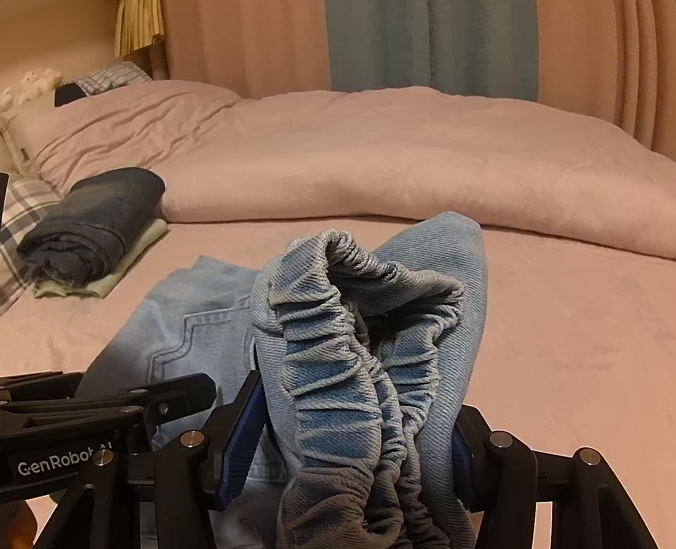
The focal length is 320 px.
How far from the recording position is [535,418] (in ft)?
0.565

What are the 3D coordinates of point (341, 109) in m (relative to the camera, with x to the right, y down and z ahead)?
(0.007, -0.458, 0.811)

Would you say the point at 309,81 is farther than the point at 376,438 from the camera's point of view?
Yes

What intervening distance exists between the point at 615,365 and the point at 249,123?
940 mm

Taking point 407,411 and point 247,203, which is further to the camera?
point 247,203

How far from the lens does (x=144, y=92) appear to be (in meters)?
0.808

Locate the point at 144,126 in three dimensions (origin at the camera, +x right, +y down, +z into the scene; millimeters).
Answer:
(-567, -439, 746)

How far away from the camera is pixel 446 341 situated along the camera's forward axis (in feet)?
0.328

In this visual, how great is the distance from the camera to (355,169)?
39.2cm

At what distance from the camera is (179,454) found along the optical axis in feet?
0.209

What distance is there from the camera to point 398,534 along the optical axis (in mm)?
72

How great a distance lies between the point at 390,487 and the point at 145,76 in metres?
1.456

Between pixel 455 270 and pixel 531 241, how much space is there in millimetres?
302

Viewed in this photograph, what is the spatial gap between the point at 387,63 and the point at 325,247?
1181 mm

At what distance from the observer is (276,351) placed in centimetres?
9.3

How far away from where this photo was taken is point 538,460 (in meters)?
0.061

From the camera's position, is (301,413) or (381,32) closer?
(301,413)

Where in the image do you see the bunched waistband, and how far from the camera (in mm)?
(361, 368), 85 mm
